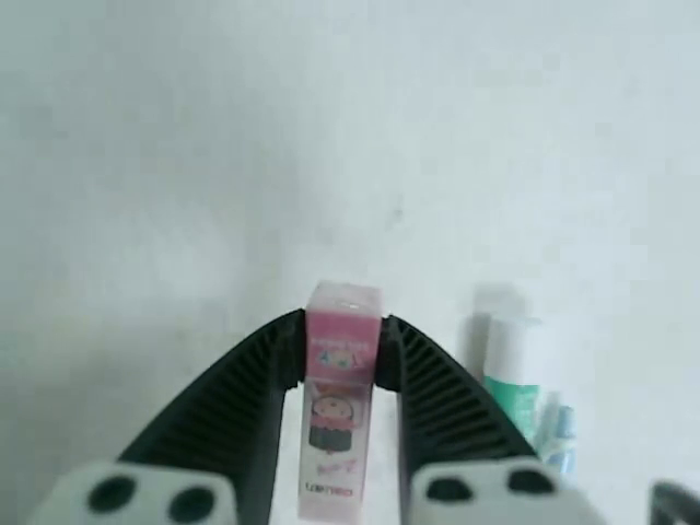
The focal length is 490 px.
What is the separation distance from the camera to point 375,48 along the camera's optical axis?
0.170 meters

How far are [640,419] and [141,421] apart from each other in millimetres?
194

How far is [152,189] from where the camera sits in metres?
0.172

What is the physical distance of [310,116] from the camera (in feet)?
0.564

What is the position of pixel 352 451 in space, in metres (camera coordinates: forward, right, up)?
(0.136, -0.002, -0.052)

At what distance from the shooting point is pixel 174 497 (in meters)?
0.072

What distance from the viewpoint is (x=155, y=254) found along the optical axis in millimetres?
175

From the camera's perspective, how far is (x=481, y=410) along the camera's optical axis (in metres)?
0.097

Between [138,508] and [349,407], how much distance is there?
2.70 inches

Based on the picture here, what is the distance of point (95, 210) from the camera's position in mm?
171

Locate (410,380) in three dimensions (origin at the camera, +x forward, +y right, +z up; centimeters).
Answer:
(10.8, 1.1, -2.6)

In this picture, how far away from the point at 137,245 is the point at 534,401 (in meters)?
0.154

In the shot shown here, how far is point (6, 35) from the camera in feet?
0.523

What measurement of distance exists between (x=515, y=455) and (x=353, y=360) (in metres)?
0.052

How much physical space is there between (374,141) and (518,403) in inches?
4.24

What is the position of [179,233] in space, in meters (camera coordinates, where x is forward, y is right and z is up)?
(0.175, -0.064, 0.010)

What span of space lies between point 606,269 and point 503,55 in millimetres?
89

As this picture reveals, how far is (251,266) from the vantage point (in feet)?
0.586
